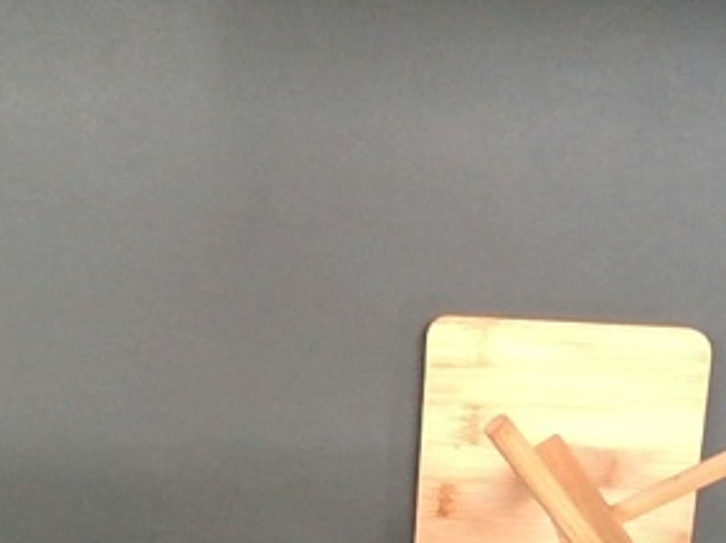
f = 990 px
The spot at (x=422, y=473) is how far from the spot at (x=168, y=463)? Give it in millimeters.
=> 153
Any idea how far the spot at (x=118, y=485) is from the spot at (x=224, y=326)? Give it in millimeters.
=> 118
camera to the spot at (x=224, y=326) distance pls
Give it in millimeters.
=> 578
